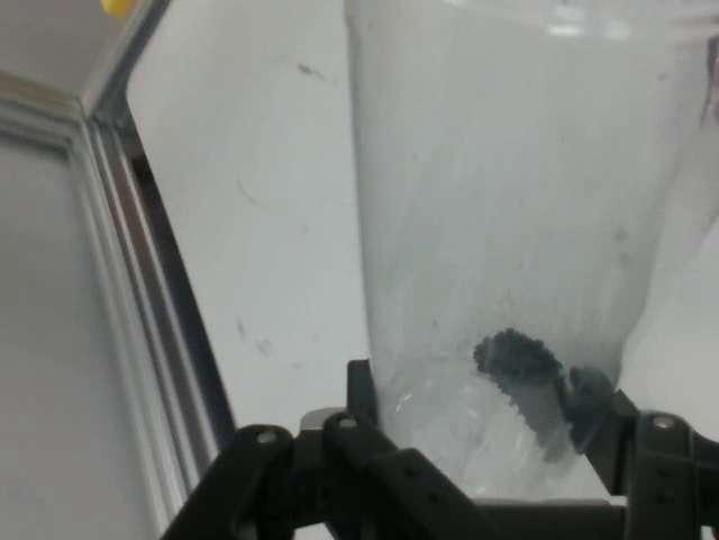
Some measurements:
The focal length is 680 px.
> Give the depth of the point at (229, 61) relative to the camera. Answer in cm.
64.3 cm
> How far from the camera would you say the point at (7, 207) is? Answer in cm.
78.6 cm
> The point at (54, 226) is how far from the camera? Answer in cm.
81.9 cm
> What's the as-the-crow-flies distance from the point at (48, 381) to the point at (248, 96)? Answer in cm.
34.1 cm
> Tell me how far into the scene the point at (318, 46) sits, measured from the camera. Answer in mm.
549 mm
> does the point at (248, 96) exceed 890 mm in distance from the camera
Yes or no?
no
